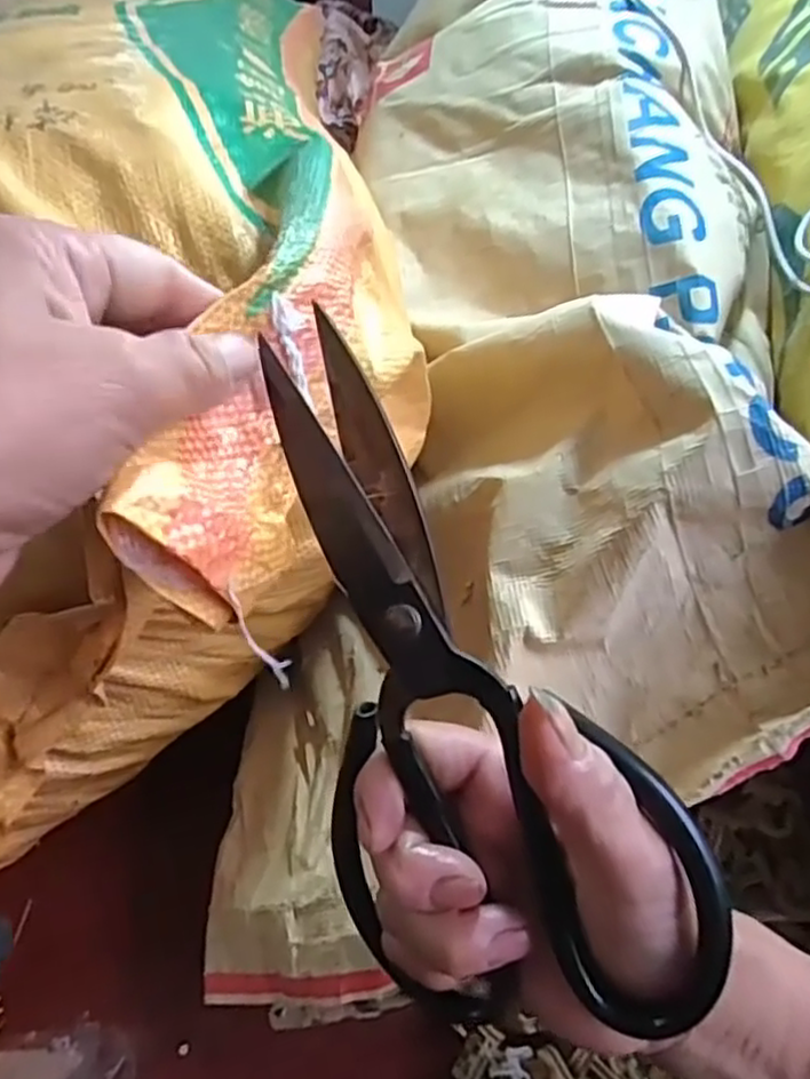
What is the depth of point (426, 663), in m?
0.202
